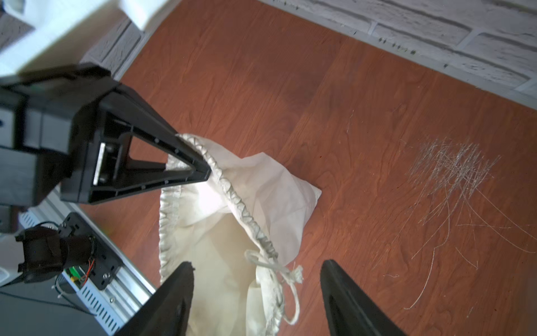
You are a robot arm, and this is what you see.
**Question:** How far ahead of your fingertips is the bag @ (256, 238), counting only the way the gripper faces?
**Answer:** 3.0 centimeters

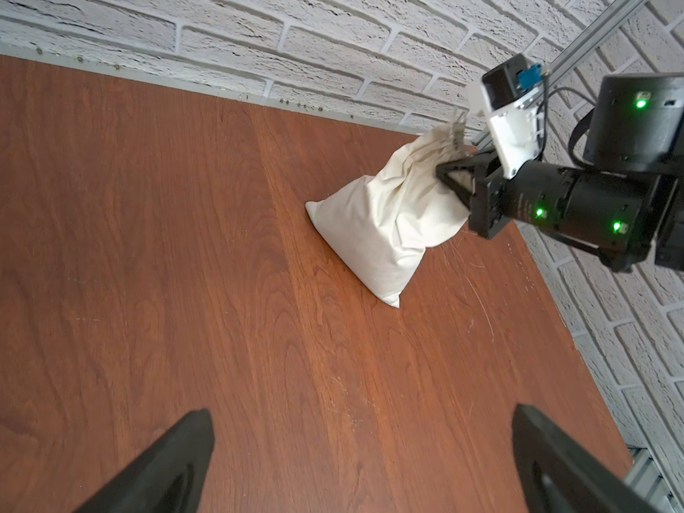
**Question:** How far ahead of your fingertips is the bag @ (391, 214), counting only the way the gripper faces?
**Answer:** 28.7 centimeters

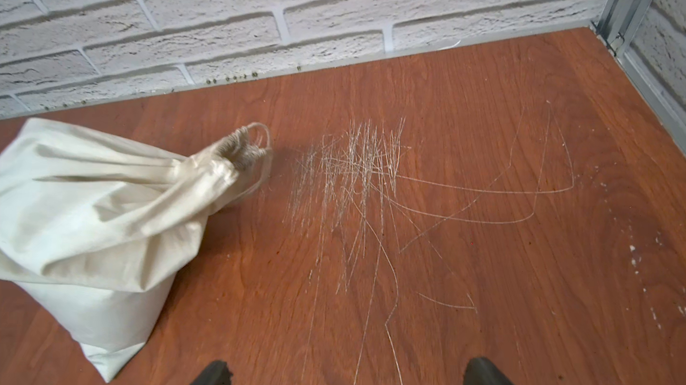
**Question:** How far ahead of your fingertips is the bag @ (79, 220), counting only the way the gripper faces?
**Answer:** 9.4 centimeters

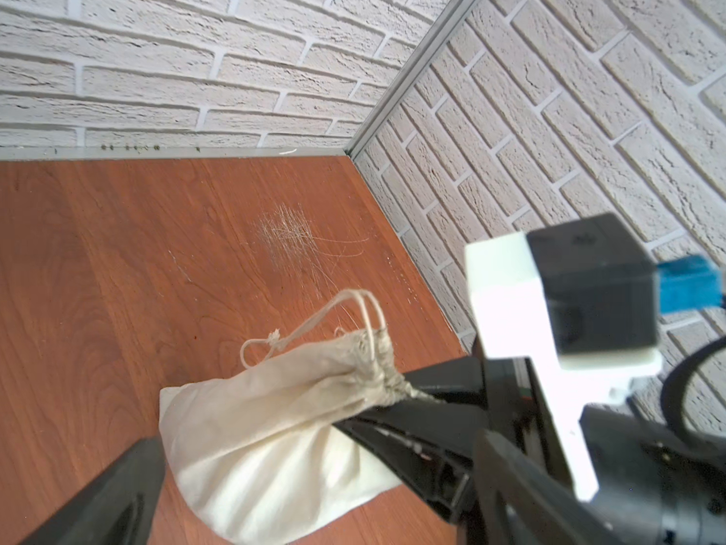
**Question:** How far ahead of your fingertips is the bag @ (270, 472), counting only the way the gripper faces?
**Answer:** 5.7 centimeters

